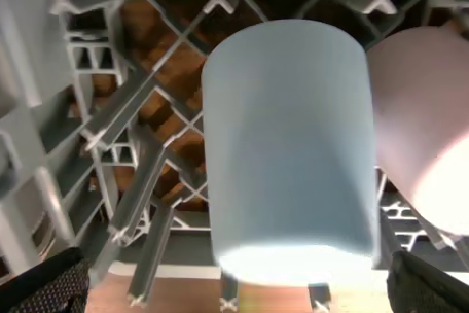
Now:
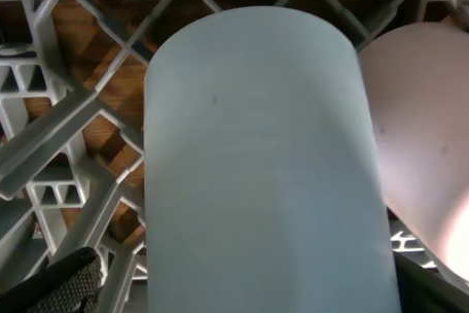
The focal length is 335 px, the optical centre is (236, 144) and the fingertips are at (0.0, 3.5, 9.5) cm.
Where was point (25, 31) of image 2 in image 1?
[100, 20]
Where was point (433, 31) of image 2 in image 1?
[432, 35]
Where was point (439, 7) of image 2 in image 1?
[442, 13]
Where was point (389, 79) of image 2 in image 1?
[391, 73]
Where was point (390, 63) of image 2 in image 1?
[394, 60]
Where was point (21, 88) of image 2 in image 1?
[93, 65]
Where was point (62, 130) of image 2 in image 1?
[133, 101]
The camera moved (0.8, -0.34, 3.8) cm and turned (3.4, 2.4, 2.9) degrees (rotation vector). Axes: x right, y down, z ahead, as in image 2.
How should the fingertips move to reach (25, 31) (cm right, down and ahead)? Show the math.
In image 1: (100, 20)
Lens distortion: small
Corrected for the turn = (100, 20) rotated by (-3.4, -2.4, -2.9) degrees = (81, 47)
Disparity in x = 81 − 25 = 56 px
Pixels from centre = 81 − 236 = -155 px
Depth = (focal length × move right − pixels from centre × move ahead) ÷ disparity = (335 × 0.8 − (-155) × 3.8) ÷ 56 = (268 − (-589)) ÷ 56 = 857 ÷ 56 = 15.3 cm
Right of the camera ≈ -9.8 cm
Down from the camera ≈ -5.2 cm
Offset = (right, down, depth) − fingertips = (-9.8, -5.2, 15.3) − (0.0, 3.5, 9.5) = (-9.8, -8.7, 5.8) cm
Between the fingers? no
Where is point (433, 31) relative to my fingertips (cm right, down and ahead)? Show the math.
In image 1: (432, 35)
Lens distortion: small
Corrected for the turn = (432, 35) rotated by (-3.4, -2.4, -2.9) degrees = (405, 50)
Disparity in x = 405 − 433 = -28 px
Pixels from centre = 405 − 236 = 169 px
Depth = (focal length × move right − pixels from centre × move ahead) ÷ disparity = (335 × 0.8 − 169 × 3.8) ÷ (-28) = (268 − 642.2) ÷ (-28) = -374.2 ÷ (-28) = 13.4 cm
Right of the camera = (x − centre x) × depth ÷ focal length = (433 − 236) × 13.4 ÷ 335 = 7.9 cm
Down from the camera = (y − centre y) × depth ÷ focal length = (31 − 144) × 13.4 ÷ 335 = -4.5 cm
Offset = (right, down, depth) − fingertips = (7.9, -4.5, 13.4) − (0.0, 3.5, 9.5) = (7.9, -8.0, 3.9) cm
Between the fingers? no
